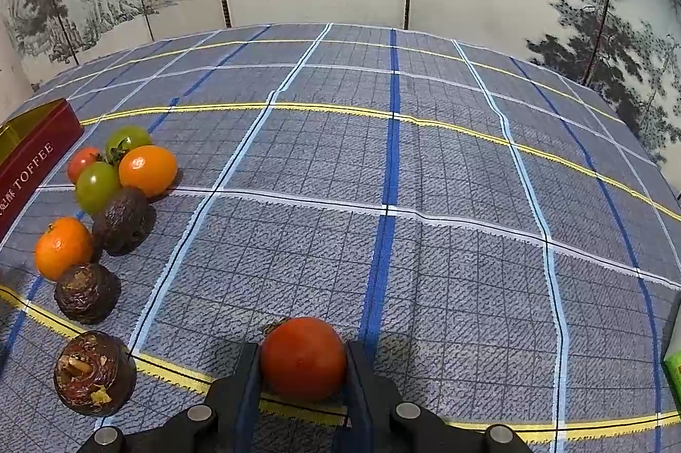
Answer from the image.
Which direction, right or left, is a sideways-moving arm going if it passes over the red tomato seen at (302, 353) before the orange tomato seen at (148, 167)? left
Suppose we store range-from-camera for the red tomato seen at (302, 353) and the orange tomato seen at (148, 167). Which gets the maximum of the two ranges, the red tomato seen at (302, 353) or the orange tomato seen at (148, 167)? the orange tomato
From the camera's view, which side of the tangerine seen at (65, 246) should you push, right or left, to slide it away from the red tomato seen at (302, 353)? right
Suppose the image is mirrored top-to-bottom; is the red tomato seen at (302, 353) then positioned lower in it than the orange tomato seen at (148, 167)? no
If the robot turns its camera a little to the right, does the orange tomato seen at (148, 167) move toward the middle of the view? no
